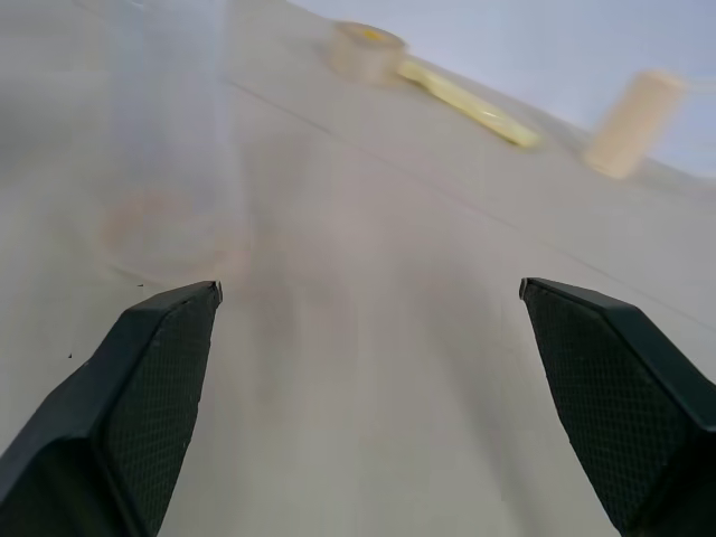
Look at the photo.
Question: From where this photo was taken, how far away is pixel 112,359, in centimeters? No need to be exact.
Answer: about 6 centimeters

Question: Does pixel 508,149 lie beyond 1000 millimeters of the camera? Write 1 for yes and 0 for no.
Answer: 0

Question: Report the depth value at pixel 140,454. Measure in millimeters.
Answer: about 63 millimeters

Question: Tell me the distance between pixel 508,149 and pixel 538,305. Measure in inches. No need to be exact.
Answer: about 18 inches

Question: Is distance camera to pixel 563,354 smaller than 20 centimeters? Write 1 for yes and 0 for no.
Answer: 1

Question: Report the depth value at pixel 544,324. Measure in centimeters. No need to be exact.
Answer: about 9 centimeters

